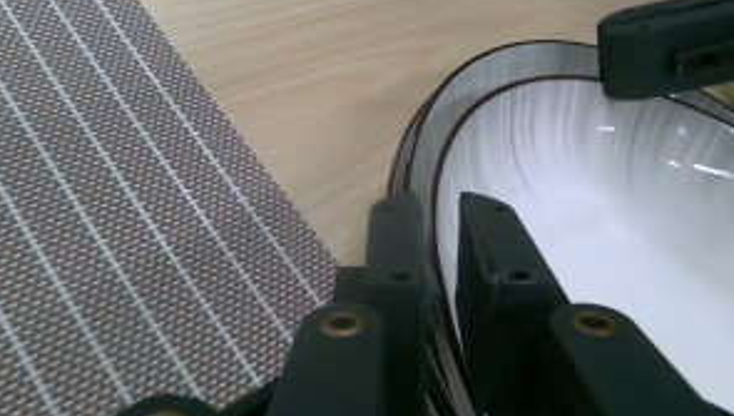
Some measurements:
The distance between the lens and the point at x=449, y=342 is 3.4 inches.
The direct distance between the point at x=573, y=36 and the point at x=449, y=342 works out to 9.1 inches.
From the viewpoint of this photo, the point at x=187, y=205 is 6.0 inches away.
Ranking the point at x=227, y=203 and the point at x=292, y=43 by depth, the farther comes out as the point at x=292, y=43.
Looking through the camera, the point at x=157, y=33 is about 7.2 inches away.
From the camera's viewpoint, the farther of the point at x=573, y=36 and the point at x=180, y=404 is the point at x=573, y=36.
